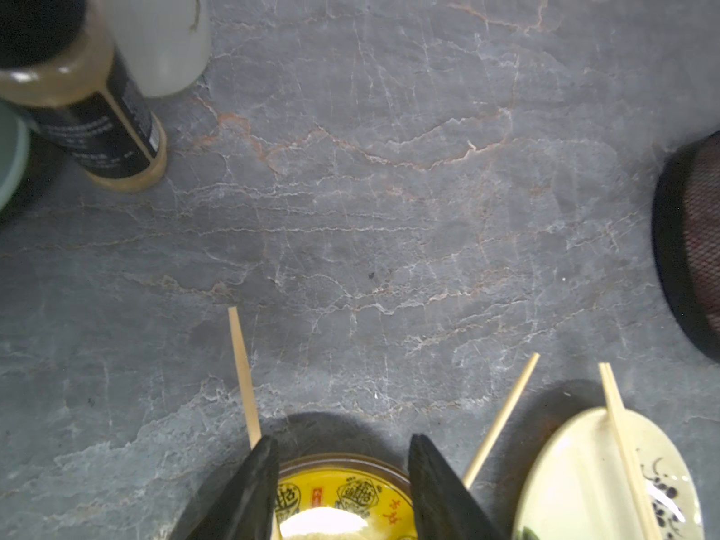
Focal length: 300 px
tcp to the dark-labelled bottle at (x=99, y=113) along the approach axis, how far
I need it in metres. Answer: approx. 0.042 metres
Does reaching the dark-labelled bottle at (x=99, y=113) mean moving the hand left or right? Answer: left
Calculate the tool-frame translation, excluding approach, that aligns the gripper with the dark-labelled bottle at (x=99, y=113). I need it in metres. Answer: 0.074 metres to the left, then 0.087 metres up
